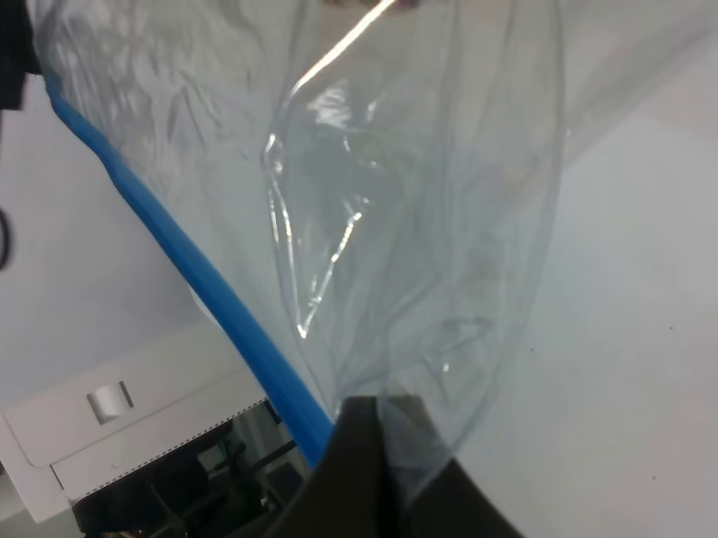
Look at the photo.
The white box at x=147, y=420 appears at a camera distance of 1.068 m.
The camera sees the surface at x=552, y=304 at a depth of 0.227 m.
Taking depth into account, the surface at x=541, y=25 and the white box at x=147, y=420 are 1.004 m apart.
